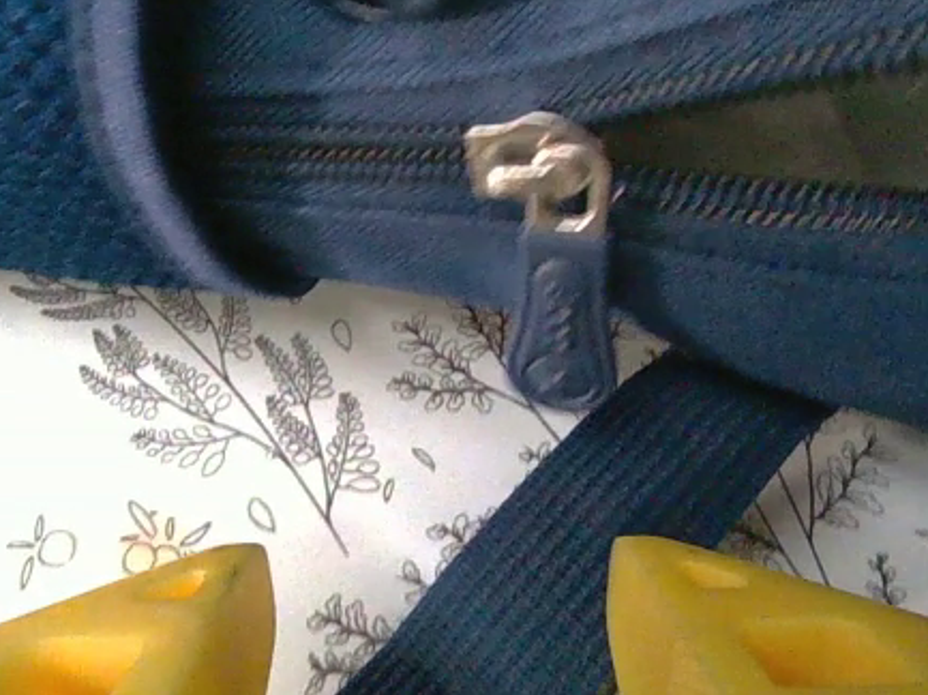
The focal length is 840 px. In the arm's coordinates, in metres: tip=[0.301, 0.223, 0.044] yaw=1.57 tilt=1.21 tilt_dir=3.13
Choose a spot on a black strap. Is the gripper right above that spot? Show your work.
Black strap: at (496, 659)
Where the gripper would land: (437, 638)
Error right in the image ≈ 0.008 m
Error up in the image ≈ -0.001 m
Image right, in the arm's axes = (cos(yaw), sin(yaw)) = (cos(1.57), sin(1.57)) = (0.001, 1.000)
Image up, in the arm's axes = (-sin(yaw), cos(yaw)) = (-1.000, 0.001)
Move = error right * image right + error up * image up = 0.008 * (0.001, 1.000) + (-0.001) * (-1.000, 0.001) = (0.001, 0.008) m
Goal = tip + move = (0.301, 0.223) + (0.001, 0.008) = (0.302, 0.231) m
Distance to move = sqrt(0.001^2 + 0.008^2) = 0.008 m
Lined up (within 0.02 m)? 0.008 < 0.02, so yes
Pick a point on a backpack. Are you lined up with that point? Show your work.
Backpack: at (566, 37)
Where the gripper would land: (437, 638)
Error right in the image ≈ 0.011 m
Error up in the image ≈ 0.035 m
Image right, in the arm's axes = (cos(yaw), sin(yaw)) = (cos(1.57), sin(1.57)) = (0.001, 1.000)
Image up, in the arm's axes = (-sin(yaw), cos(yaw)) = (-1.000, 0.001)
Move = error right * image right + error up * image up = 0.011 * (0.001, 1.000) + 0.035 * (-1.000, 0.001) = (-0.035, 0.011) m
Goal = tip + move = (0.301, 0.223) + (-0.035, 0.011) = (0.266, 0.234) m
Distance to move = sqrt((-0.035)^2 + 0.011^2) = 0.037 m
Lined up (within 0.02 m)? 0.037 >= 0.02, so no
